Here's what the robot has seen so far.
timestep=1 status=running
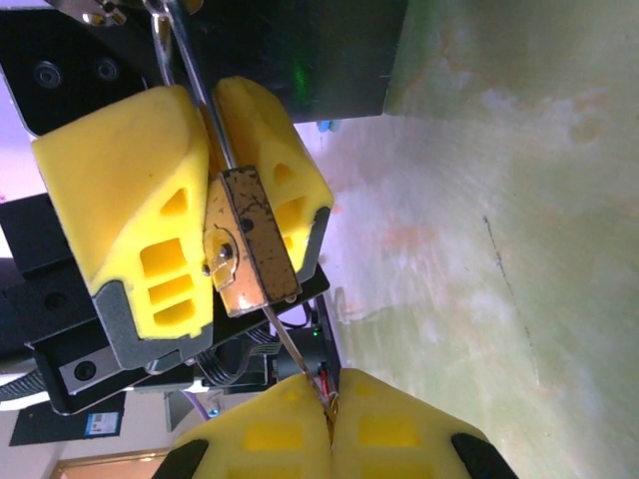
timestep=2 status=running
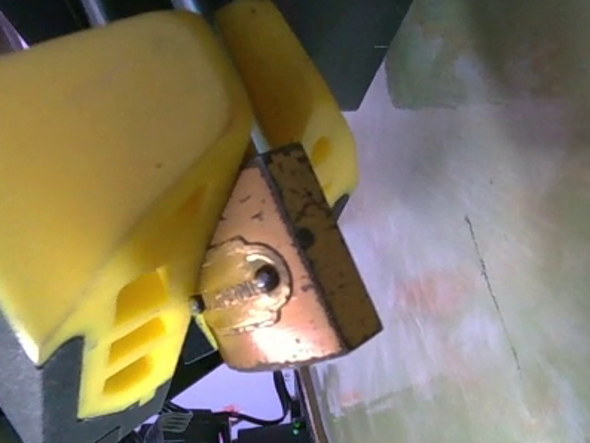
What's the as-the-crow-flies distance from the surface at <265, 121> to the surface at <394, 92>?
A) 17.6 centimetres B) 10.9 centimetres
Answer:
B) 10.9 centimetres
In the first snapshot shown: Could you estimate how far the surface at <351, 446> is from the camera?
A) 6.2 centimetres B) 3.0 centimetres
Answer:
A) 6.2 centimetres
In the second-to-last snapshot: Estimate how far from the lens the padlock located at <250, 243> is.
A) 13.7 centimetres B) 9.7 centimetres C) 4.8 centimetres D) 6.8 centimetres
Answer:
D) 6.8 centimetres
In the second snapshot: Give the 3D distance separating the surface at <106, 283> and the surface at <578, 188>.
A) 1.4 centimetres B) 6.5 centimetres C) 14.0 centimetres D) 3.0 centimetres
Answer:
B) 6.5 centimetres
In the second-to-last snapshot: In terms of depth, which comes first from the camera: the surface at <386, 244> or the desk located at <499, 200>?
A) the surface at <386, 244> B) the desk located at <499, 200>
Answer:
B) the desk located at <499, 200>
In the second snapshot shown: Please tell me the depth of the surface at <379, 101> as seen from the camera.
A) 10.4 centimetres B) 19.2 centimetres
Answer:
B) 19.2 centimetres
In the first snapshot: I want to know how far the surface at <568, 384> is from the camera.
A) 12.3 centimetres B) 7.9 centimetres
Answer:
B) 7.9 centimetres
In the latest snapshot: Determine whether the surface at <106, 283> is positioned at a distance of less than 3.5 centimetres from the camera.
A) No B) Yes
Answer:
A) No
